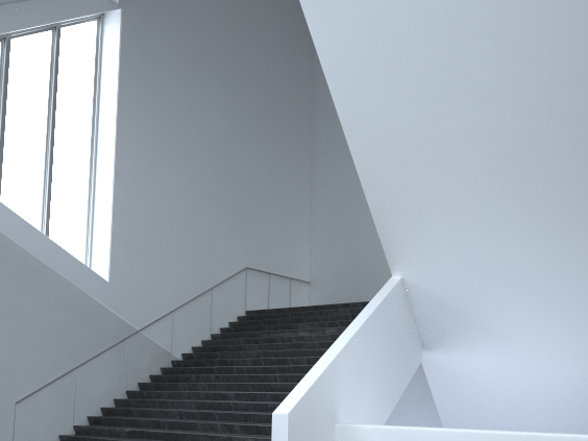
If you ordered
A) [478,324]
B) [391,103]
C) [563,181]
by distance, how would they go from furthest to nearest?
1. [478,324]
2. [391,103]
3. [563,181]

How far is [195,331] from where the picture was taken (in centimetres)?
2134

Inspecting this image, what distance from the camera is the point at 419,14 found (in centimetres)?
1208

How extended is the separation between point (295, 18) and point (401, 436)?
55.4 feet

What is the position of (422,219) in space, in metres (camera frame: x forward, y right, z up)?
(15.44, 2.15, 0.02)

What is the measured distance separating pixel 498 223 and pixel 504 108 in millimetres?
2433

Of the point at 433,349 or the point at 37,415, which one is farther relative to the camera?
the point at 433,349

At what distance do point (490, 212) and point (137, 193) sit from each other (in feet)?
28.3

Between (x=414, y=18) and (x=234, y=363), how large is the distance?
923cm

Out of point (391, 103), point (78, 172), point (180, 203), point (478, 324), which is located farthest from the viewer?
point (180, 203)

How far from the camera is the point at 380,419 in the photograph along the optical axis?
50.8ft

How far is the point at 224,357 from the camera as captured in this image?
1979cm

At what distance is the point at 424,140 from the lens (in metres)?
13.9

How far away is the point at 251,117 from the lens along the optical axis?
2427 centimetres

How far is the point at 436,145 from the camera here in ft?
45.3

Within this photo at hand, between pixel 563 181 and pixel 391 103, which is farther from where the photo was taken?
pixel 391 103

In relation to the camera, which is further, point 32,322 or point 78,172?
point 78,172

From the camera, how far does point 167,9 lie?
2139cm

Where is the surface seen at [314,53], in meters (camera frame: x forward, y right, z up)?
(27.60, 0.61, 4.93)

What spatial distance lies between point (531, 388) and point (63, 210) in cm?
984

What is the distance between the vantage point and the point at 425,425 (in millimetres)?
22722

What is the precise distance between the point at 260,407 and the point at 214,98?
9555 millimetres

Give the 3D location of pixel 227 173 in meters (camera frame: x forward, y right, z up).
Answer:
(23.05, -1.64, 1.16)
